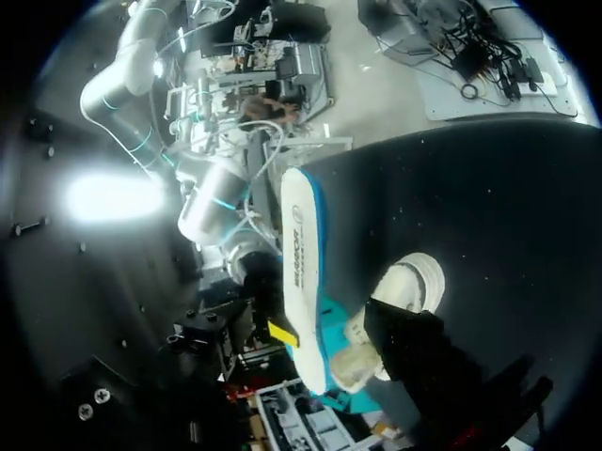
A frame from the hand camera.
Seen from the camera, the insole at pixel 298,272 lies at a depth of 0.154m.
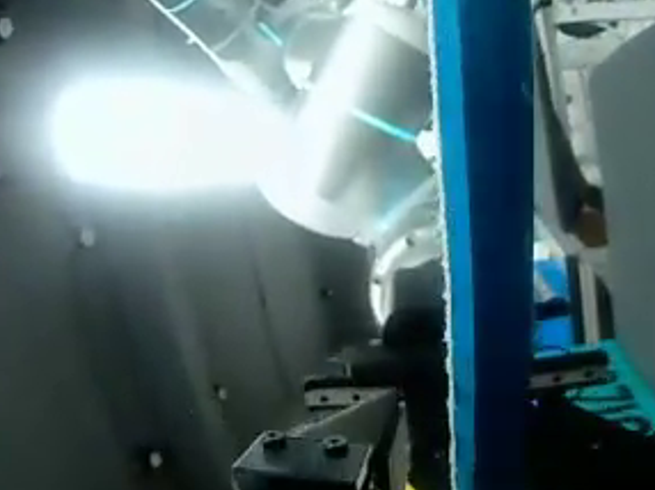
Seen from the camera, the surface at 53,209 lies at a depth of 2.496m.
